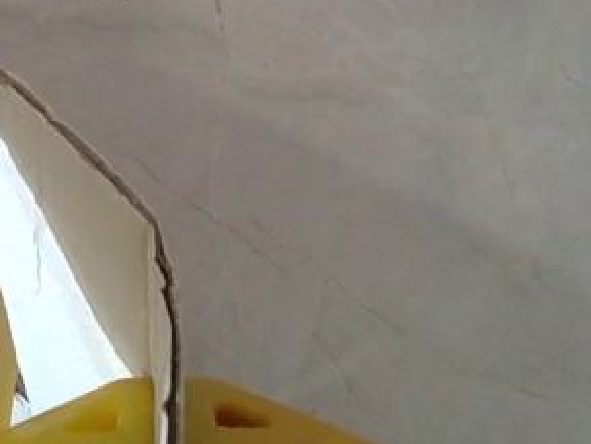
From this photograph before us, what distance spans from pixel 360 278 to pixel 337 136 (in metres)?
0.050

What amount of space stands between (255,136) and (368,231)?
4.8 cm

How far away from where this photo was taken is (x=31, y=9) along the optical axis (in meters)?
0.295

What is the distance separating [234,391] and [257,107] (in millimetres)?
189

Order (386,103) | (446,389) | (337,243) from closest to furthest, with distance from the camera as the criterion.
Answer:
1. (446,389)
2. (337,243)
3. (386,103)

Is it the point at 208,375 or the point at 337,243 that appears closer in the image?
the point at 208,375

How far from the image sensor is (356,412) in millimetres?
218

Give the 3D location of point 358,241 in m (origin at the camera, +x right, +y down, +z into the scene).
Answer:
(0.017, 0.005, 0.243)

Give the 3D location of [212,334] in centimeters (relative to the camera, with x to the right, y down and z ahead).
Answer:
(-2.4, 3.1, 22.8)

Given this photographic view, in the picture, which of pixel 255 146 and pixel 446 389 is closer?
pixel 446 389

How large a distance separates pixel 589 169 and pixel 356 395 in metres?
0.100

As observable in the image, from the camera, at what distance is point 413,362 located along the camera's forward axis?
22.5 centimetres

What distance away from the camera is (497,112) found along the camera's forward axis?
0.875 ft

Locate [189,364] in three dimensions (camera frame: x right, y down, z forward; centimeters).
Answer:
(-2.9, 3.9, 22.4)

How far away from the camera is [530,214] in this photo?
248 millimetres

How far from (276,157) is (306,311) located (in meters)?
0.053

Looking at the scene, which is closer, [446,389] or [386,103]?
[446,389]

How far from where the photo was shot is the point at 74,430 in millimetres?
79

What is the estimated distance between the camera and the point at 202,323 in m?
0.230

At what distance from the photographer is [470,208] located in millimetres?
249

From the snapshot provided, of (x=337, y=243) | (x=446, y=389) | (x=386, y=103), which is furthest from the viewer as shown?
(x=386, y=103)

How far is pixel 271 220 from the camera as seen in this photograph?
0.809ft

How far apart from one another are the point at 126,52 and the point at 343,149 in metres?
0.087
